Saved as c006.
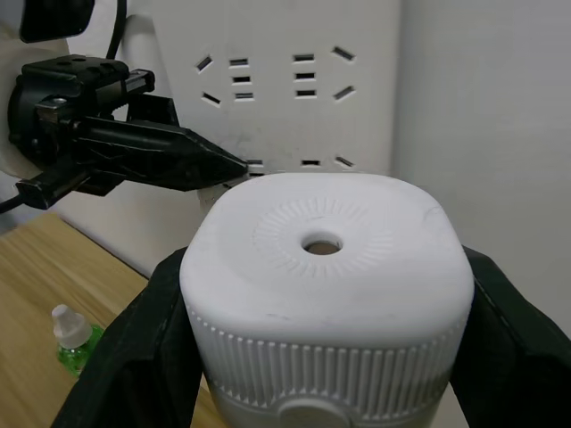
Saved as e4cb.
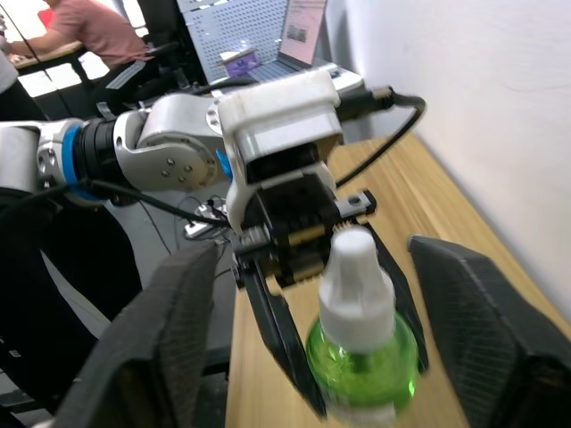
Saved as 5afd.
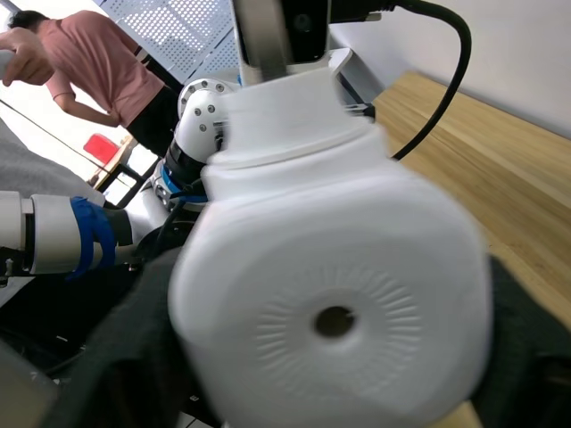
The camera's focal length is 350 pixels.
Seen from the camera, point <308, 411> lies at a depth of seven centimetres.
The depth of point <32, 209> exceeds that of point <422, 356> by nineteen centimetres.
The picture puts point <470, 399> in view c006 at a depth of seven centimetres.
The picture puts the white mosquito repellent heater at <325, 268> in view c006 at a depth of seven centimetres.
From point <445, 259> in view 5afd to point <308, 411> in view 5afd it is four centimetres.
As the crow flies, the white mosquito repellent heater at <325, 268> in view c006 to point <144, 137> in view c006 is eleven centimetres.
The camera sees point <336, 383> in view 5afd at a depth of seven centimetres.
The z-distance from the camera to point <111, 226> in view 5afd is twenty-eight centimetres.
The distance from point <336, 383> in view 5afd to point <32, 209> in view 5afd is twenty-eight centimetres.
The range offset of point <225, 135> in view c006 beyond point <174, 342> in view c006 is nine centimetres.
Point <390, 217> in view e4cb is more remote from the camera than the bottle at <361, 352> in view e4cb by thirty-three centimetres.
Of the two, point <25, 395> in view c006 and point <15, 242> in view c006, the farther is point <15, 242> in view c006.
